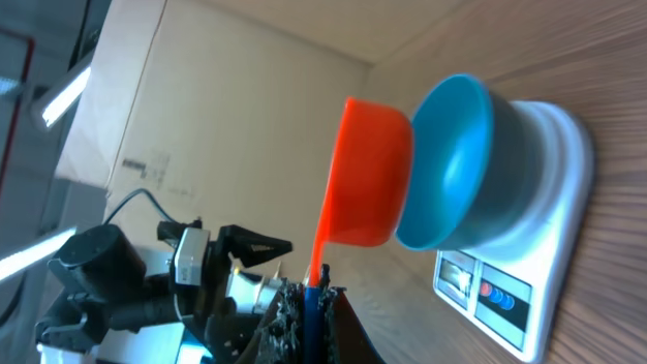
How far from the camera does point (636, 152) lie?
24.0 cm

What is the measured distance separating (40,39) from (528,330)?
3.217 m

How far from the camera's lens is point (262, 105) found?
1.028 meters

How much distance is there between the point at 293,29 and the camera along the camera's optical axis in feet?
3.102

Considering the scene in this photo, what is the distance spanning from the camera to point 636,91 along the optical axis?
25.2cm

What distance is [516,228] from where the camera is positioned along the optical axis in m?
0.275

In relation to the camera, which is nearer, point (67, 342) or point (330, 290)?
point (330, 290)

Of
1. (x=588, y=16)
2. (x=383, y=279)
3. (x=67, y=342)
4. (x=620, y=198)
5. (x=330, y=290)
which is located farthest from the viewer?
(x=383, y=279)

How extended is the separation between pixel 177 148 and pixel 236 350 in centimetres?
80.8

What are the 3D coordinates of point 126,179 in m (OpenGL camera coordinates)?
(-0.584, 0.008, -0.985)

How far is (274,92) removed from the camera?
1024 millimetres

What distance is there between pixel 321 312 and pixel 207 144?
1.015 meters

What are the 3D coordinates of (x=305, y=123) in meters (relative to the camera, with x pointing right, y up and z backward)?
(-0.058, 0.186, -1.069)

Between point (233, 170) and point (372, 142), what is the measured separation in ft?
3.223

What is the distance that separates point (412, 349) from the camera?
43.6cm

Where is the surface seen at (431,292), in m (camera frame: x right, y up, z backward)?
(0.138, -0.141, -0.431)

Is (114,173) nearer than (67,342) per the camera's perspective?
No

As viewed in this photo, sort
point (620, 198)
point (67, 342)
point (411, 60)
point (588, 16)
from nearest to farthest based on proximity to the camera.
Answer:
point (620, 198) < point (588, 16) < point (67, 342) < point (411, 60)

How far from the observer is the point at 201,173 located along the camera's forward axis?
3.383 feet

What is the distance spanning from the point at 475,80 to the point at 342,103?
32.53 inches

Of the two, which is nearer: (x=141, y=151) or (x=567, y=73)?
(x=567, y=73)

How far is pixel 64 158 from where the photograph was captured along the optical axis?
95.2 cm

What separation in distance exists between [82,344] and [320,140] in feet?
2.734
